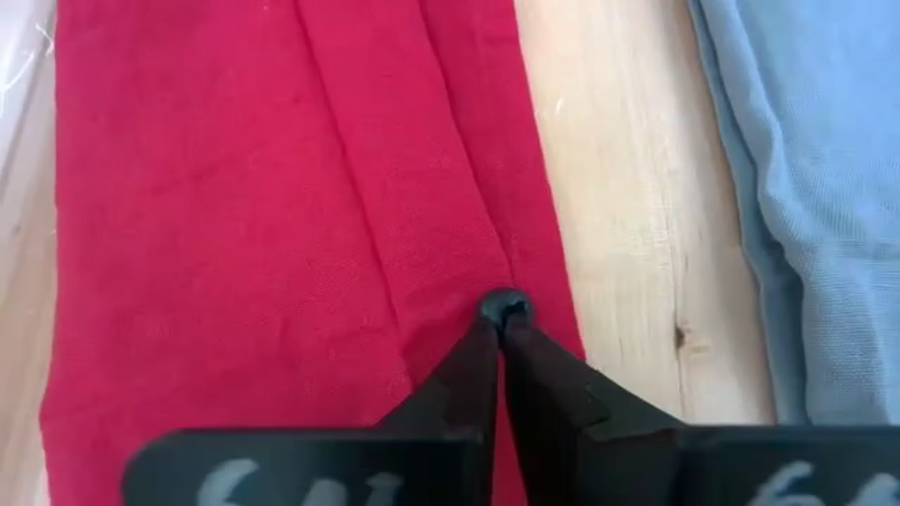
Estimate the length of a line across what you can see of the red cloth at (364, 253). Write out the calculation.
Physical span ≈ 14.3 cm
Endpoints: (59, 253), (561, 253)
Apparent span = 561 − 59 = 502 px
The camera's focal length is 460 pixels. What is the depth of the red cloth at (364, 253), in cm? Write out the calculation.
Distance = focal length × physical span ÷ apparent span = 460 × 14.3 ÷ 502 = 13.1 cm
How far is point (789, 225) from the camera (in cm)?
11.5
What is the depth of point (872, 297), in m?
0.112
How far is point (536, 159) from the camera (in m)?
0.132
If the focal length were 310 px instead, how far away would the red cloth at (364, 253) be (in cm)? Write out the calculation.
Distance = focal length × physical span ÷ apparent span = 310 × 14.3 ÷ 502 = 8.8 cm
